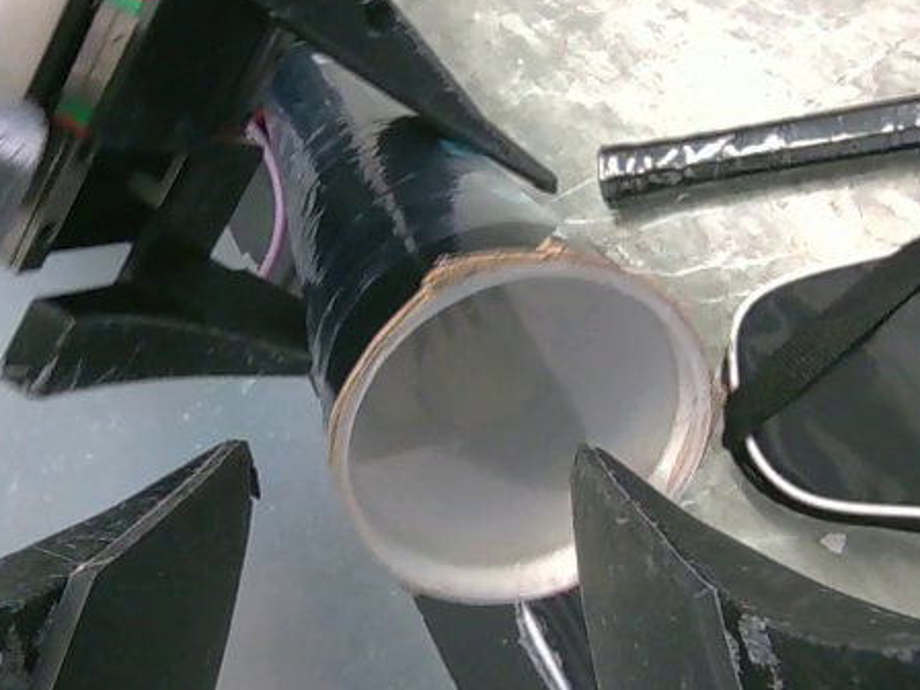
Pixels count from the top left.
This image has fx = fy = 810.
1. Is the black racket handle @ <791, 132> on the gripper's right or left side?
Right
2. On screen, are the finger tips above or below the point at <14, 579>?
Above
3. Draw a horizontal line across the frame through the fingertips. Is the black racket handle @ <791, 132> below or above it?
Above
